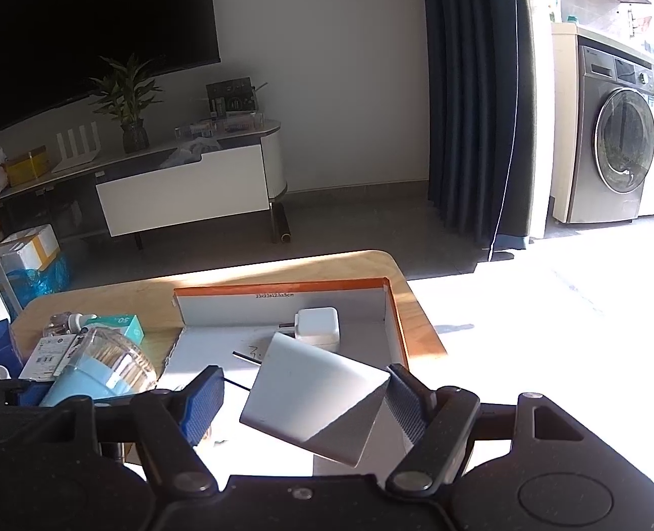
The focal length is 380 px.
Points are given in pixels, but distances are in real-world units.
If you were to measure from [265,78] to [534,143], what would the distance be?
1061mm

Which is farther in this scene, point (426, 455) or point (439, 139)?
point (439, 139)

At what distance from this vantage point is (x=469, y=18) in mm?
990

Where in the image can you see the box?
[388,311]

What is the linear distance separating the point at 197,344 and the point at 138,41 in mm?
1393

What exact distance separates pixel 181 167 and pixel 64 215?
0.600 meters

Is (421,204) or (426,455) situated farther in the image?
(421,204)

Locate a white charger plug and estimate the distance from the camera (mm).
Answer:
(313, 406), 109 mm

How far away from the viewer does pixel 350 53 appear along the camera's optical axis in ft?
4.585

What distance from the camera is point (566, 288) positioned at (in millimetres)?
1054

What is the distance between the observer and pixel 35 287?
102.7cm

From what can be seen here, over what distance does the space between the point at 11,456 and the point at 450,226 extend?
1500 millimetres

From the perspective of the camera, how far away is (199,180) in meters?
1.168

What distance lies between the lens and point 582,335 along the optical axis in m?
0.873

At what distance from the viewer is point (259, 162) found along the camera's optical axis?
1186mm

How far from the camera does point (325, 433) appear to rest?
106 mm

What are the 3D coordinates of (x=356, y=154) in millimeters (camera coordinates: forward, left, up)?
(1626, -135, 496)

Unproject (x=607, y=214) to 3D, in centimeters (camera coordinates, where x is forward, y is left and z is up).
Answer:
(140.5, -134.0, 25.6)

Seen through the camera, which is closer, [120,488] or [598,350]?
[120,488]
